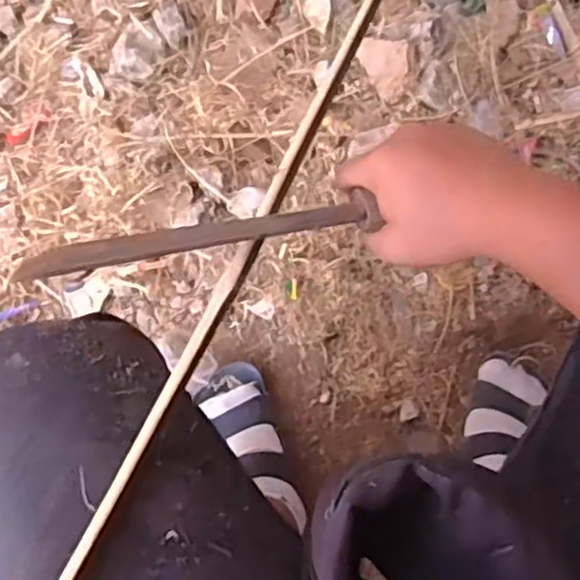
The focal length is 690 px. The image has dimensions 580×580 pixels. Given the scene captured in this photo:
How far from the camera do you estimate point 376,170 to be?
425 millimetres

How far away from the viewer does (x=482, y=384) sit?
79.2 cm

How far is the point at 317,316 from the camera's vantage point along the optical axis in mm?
837

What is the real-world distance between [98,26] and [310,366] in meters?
0.55

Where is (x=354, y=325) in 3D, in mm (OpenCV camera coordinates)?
(79, 41, 840)

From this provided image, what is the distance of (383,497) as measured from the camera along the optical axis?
0.35 meters

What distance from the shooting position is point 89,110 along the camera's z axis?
903 millimetres

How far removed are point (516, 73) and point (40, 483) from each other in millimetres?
745

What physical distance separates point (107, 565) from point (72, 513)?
0.118 ft

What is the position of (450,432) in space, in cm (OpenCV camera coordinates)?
(18.9, 16.5, 81.1)

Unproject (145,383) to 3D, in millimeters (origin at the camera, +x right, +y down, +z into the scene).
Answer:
(-93, 59, 448)

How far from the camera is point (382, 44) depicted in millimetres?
871

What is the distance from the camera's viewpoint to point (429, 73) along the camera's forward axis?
855 mm

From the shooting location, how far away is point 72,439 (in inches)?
16.24

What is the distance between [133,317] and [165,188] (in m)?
0.17

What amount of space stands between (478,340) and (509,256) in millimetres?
461

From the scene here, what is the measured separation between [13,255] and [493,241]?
0.67 meters

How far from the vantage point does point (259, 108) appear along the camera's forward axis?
2.859ft
